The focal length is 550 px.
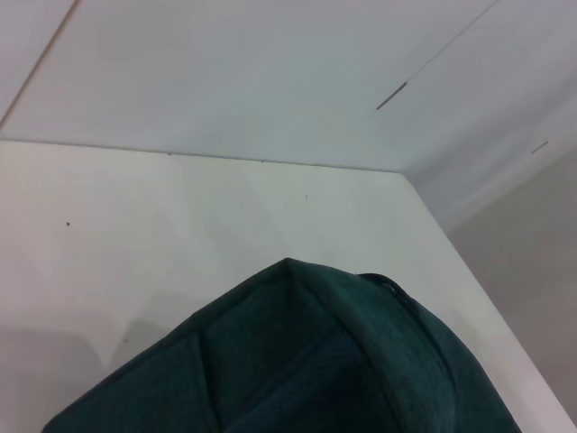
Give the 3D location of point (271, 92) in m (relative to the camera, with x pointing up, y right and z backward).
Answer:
(0.108, -0.009, -0.470)

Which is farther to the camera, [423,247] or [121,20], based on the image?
[423,247]

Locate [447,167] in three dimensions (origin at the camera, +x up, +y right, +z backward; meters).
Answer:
(0.090, 0.285, -0.956)

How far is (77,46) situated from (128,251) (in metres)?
0.14

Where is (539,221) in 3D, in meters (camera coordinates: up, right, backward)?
(-0.006, 0.657, -1.418)

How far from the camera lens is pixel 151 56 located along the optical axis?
1.190ft

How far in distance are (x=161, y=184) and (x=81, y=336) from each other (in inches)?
6.46

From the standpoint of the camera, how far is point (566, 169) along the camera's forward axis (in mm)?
1383

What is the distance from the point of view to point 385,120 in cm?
63.9

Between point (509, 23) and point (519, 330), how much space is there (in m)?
1.09

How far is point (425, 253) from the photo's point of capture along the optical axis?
76.1 centimetres

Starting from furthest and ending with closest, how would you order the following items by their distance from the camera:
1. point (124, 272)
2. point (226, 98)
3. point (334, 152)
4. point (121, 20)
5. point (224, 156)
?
point (334, 152)
point (224, 156)
point (226, 98)
point (124, 272)
point (121, 20)

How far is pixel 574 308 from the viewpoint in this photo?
1.37 m

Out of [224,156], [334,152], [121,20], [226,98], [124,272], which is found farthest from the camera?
[334,152]

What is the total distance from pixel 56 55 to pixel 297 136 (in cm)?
28.9

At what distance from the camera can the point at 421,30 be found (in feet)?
1.61

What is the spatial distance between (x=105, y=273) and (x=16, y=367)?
0.09 m

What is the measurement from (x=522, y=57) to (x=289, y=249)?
1.234 ft

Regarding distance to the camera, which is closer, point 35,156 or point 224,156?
point 35,156

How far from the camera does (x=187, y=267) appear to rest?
16.60 inches

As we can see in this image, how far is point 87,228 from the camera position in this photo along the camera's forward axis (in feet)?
1.23

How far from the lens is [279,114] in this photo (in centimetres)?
51.2

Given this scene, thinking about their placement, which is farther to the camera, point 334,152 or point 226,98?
point 334,152
